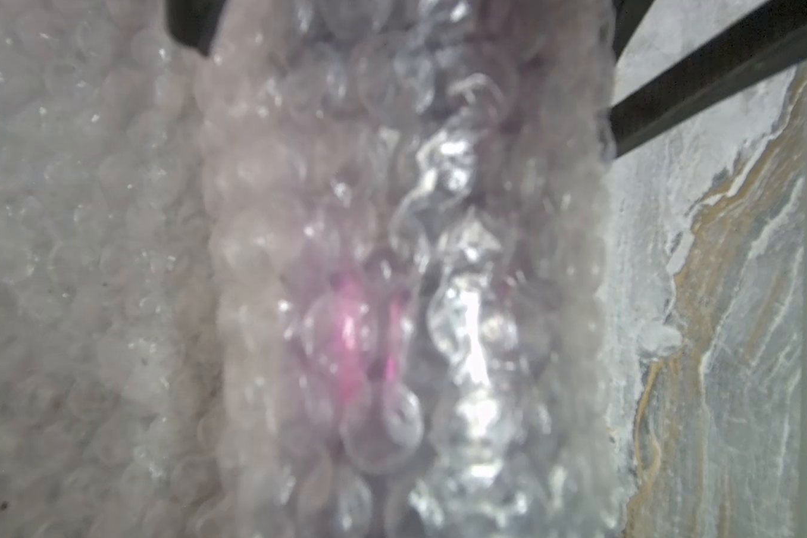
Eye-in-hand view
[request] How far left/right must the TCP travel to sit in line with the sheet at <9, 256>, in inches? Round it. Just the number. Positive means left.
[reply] +4
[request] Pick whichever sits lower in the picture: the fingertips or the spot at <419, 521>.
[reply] the spot at <419, 521>
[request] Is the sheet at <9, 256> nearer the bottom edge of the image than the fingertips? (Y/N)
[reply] N
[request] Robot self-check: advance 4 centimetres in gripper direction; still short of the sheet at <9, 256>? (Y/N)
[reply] N
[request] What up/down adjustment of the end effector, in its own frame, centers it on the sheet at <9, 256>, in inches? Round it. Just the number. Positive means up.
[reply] +2
